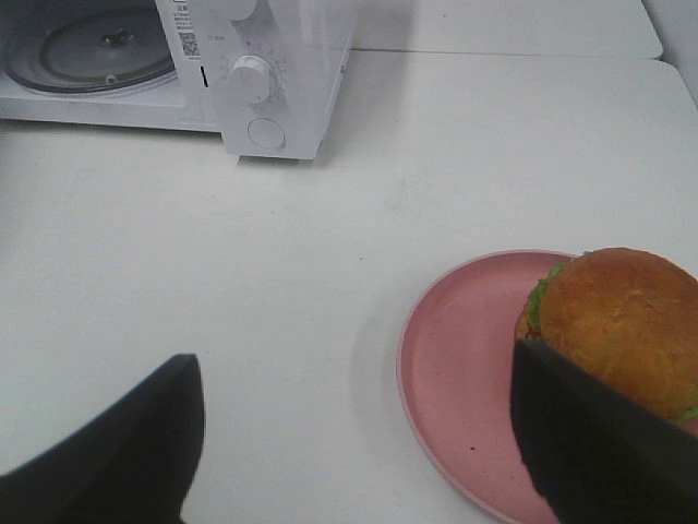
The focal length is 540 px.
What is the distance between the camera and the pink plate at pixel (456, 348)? Estimated at 39.8 centimeters.
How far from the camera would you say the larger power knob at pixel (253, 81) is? 46.1 centimeters or so.
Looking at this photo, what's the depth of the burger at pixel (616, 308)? About 29.9 centimeters.
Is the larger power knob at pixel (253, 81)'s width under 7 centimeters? yes
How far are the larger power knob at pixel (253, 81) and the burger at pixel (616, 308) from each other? I'd say 32.7 centimeters.
